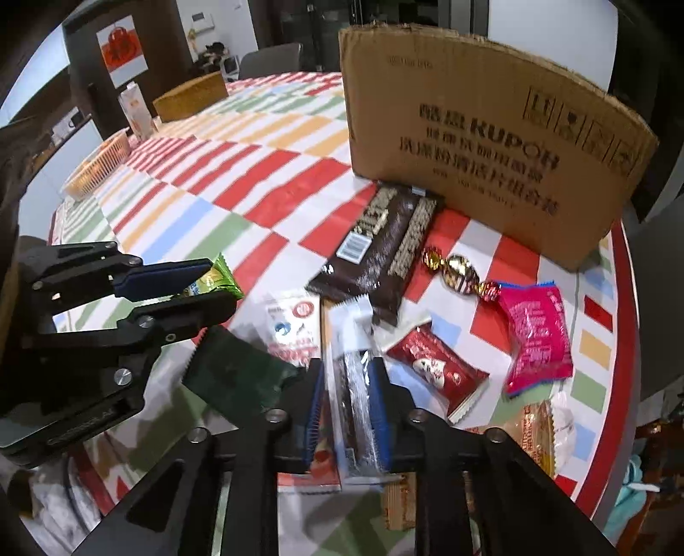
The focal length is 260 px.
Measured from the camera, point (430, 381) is 13.3 cm away.
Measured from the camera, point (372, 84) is 14.7 cm away.
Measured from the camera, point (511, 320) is 14.0 cm away.
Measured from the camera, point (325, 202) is 22.9 cm away.
